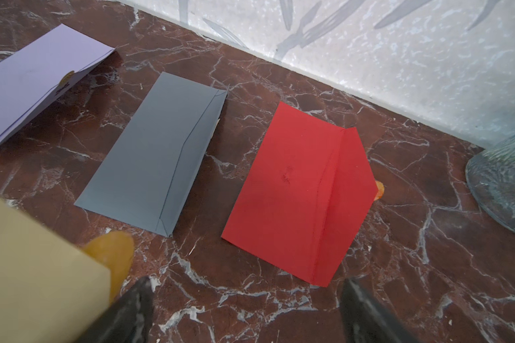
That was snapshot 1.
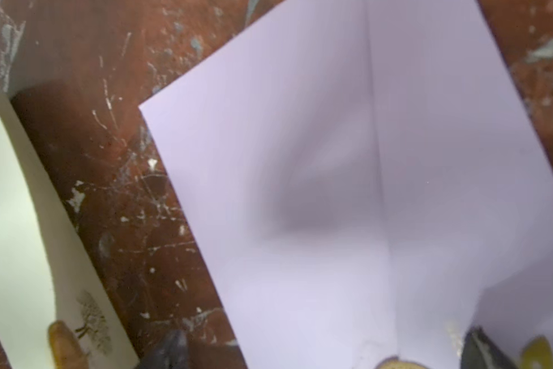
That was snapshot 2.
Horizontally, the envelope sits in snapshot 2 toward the right.
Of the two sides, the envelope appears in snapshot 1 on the left.
